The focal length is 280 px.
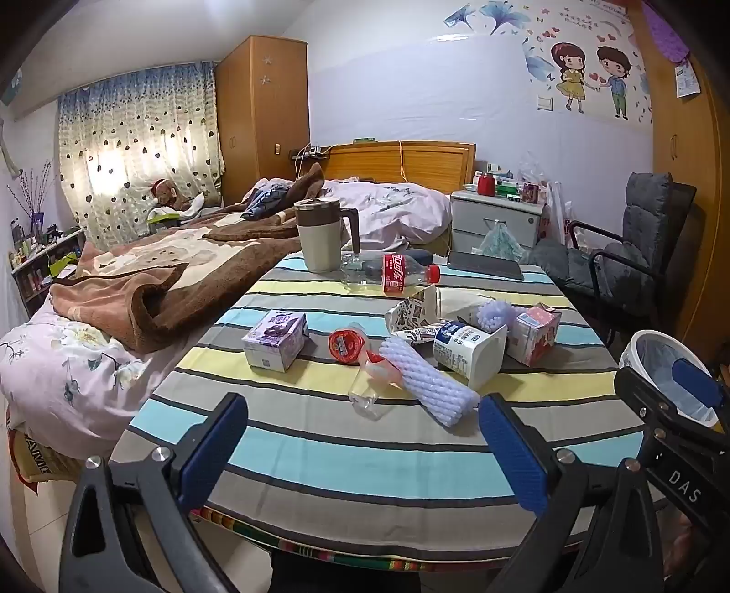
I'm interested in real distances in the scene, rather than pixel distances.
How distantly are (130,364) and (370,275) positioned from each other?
1.536ft

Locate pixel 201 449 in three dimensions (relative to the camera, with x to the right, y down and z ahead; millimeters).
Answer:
(-48, 41, 68)

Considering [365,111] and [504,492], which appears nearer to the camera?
[504,492]

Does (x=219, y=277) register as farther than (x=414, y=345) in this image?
Yes

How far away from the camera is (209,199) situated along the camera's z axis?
6.635 ft

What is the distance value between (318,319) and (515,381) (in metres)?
0.258

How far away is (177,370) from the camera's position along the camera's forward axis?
285 mm

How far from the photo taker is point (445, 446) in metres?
0.205

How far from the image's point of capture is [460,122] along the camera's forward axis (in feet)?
4.081

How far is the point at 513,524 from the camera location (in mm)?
135

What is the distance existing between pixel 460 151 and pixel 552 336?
1.357 metres

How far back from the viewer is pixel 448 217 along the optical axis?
1115 millimetres

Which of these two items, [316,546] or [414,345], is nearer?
[316,546]

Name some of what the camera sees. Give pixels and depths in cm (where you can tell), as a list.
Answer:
- striped table [319,456]: 20.2 cm
- bed [151,273]

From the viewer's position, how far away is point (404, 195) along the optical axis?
3.793ft

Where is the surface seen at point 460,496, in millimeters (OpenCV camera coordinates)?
(72, 132, 164)

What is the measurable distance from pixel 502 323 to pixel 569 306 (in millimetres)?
234

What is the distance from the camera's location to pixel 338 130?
178.3 centimetres
